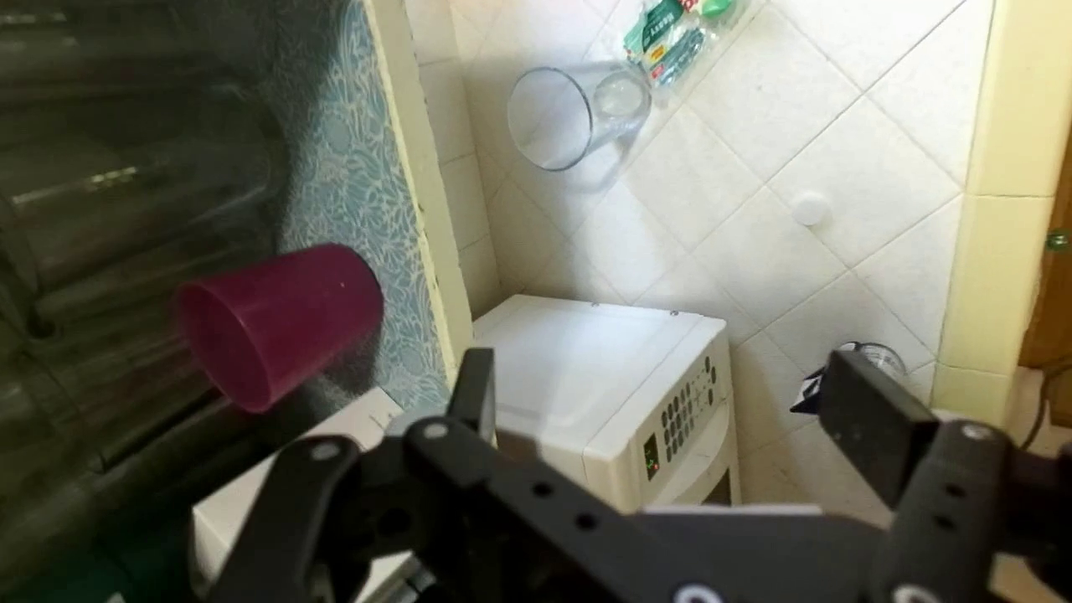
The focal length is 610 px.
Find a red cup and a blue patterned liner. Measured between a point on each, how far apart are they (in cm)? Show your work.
Red cup: pixel (289, 322), depth ~ 30.3 cm
Blue patterned liner: pixel (339, 159), depth ~ 32.6 cm
Gap across the image ~ 8.7 cm
Depth gap = 32.6 - 30.3 = 2.3 cm
Distance = sqrt(gap across the image**2 + depth gap**2) = sqrt(8.7**2 + 2.3**2) = 9.0 cm
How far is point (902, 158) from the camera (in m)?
0.49
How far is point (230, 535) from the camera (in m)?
0.31
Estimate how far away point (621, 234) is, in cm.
68.1
